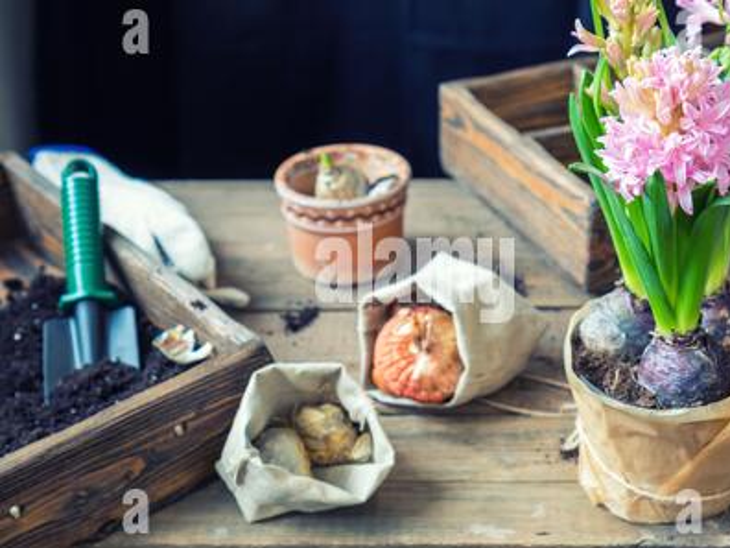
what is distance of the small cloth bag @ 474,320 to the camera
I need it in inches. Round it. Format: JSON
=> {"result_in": 62}
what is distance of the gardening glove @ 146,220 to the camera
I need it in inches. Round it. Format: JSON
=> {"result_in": 70}
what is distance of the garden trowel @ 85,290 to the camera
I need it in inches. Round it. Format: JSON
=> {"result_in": 66}
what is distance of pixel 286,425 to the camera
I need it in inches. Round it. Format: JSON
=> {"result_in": 60}
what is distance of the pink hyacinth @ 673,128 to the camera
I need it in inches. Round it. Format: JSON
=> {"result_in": 52}
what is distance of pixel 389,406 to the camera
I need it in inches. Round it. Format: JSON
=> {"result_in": 63}
